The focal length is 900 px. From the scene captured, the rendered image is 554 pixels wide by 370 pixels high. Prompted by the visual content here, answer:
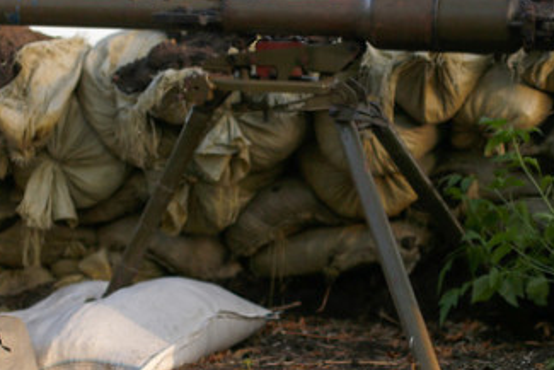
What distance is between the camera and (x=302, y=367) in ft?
11.3

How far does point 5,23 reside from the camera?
12.2ft

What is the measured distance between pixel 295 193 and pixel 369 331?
2.49 ft

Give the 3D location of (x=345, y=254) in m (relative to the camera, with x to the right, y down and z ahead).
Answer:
(0.32, 0.33, 4.25)

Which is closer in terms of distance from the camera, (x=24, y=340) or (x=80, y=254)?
(x=24, y=340)

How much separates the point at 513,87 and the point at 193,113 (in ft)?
4.42

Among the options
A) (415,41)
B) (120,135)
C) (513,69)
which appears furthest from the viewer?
(120,135)

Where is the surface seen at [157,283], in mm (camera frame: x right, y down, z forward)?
(-494, 417, 3887)

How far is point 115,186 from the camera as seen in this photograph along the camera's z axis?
468cm

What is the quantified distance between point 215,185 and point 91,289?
0.72 metres

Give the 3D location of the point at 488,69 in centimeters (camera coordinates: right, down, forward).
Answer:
(92, -51, 385)

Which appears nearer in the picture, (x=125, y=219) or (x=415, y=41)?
(x=415, y=41)

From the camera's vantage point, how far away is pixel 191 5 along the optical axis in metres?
3.41

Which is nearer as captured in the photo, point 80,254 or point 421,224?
point 421,224

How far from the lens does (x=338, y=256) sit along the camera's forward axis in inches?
168

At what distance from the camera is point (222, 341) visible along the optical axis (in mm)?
3767

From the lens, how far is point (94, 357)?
11.1ft

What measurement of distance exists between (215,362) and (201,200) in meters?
0.95

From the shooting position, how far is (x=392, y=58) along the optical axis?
12.6 ft

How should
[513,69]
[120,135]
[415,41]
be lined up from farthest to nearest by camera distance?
[120,135]
[513,69]
[415,41]

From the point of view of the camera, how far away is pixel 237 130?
13.4 ft

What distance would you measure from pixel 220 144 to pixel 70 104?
95cm

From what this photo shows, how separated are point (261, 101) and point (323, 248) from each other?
1024 mm
